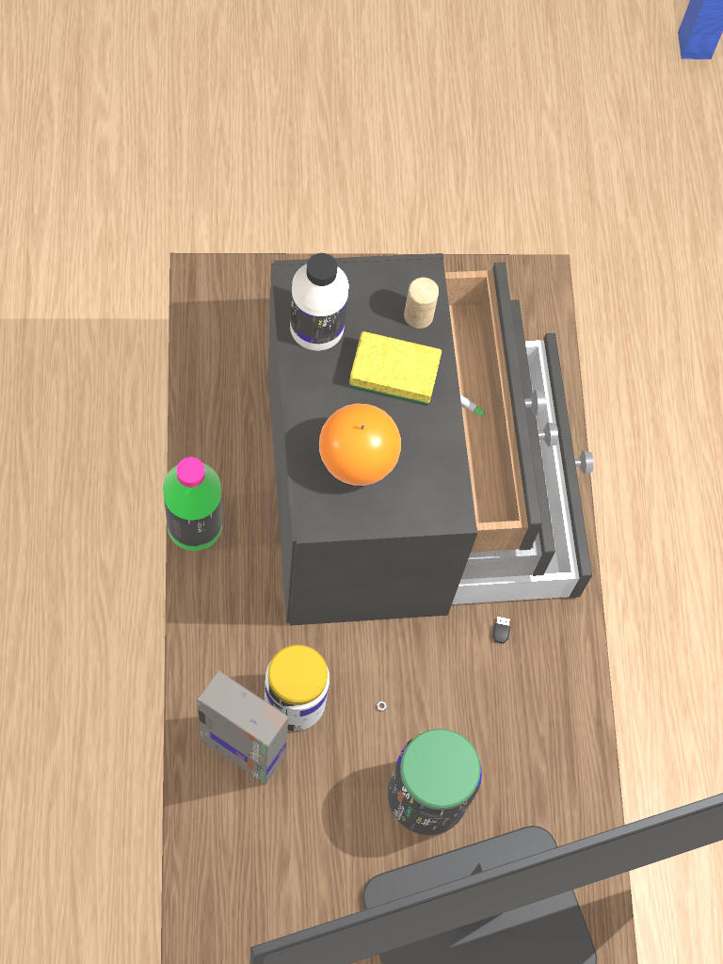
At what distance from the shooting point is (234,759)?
5.796ft

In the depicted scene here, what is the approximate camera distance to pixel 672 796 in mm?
2485

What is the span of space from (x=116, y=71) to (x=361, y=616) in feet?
4.86

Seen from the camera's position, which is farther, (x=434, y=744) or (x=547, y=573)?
(x=547, y=573)

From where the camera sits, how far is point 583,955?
1721 millimetres

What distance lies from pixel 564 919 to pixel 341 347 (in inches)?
25.63

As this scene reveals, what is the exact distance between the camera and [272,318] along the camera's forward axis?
1772mm

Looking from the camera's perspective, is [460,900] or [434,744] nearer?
[460,900]

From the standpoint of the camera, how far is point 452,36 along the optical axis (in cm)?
301.7

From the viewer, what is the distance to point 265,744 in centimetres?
162.2

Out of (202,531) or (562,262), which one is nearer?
(202,531)

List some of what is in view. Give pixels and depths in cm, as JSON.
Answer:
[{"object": "jar", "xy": [297, 685], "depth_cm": 170.6}]

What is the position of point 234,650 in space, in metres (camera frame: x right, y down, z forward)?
(-0.143, 0.189, 1.837)

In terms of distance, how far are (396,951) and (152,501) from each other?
1084 millimetres

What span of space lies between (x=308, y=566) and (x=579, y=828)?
429 mm

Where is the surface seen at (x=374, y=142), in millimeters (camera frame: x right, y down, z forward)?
(23, -607, 2914)

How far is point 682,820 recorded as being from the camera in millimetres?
1376

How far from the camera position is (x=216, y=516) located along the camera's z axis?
5.980ft
